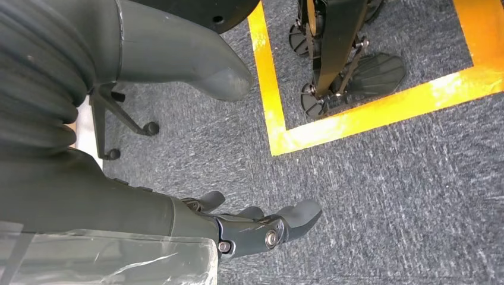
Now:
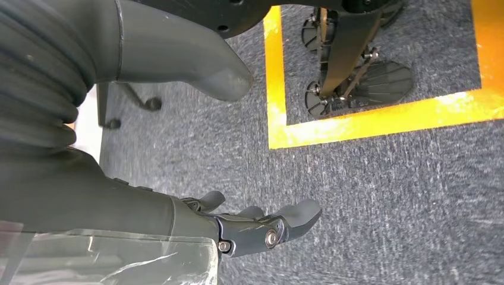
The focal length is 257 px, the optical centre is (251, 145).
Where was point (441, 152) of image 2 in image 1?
[445, 134]
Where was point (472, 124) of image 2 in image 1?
[471, 102]
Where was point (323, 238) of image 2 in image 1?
[339, 239]
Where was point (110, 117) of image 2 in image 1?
[109, 148]
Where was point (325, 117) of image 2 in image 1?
[324, 116]
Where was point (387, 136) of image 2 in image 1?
[388, 126]
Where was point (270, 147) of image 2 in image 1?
[273, 154]
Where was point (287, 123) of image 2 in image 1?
[287, 128]
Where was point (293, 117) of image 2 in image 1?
[291, 121]
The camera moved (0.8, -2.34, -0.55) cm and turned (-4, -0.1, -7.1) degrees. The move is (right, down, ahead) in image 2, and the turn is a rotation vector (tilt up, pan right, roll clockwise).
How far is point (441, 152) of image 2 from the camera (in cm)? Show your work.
Same point in image 1: (445, 134)
Lens distortion: small
Without the rotation = (445, 134) rotated by (4, 0.1, 7.1) degrees = (447, 140)
Disparity in y = 140 - 152 = -12 px
Pixels from centre = 140 - 145 = -5 px
Depth = (focal length * move down - pixels from centre * move ahead) / disparity = (257 * (-2.34) - (-5) * (-0.55)) / (-12) = (-601.38 - 2.75) / (-12) = -604.13 / (-12) = 50.3 cm
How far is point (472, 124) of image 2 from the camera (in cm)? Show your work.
Same point in image 1: (471, 102)
Lens distortion: small
Without the rotation = (471, 102) rotated by (4, 0.1, 7.1) degrees = (479, 111)
Disparity in y = 111 - 124 = -13 px
Pixels from centre = 111 - 145 = -34 px
Depth = (focal length * move down - pixels from centre * move ahead) / disparity = (257 * (-2.34) - (-34) * (-0.55)) / (-13) = (-601.38 - 18.7) / (-13) = -620.08 / (-13) = 47.7 cm
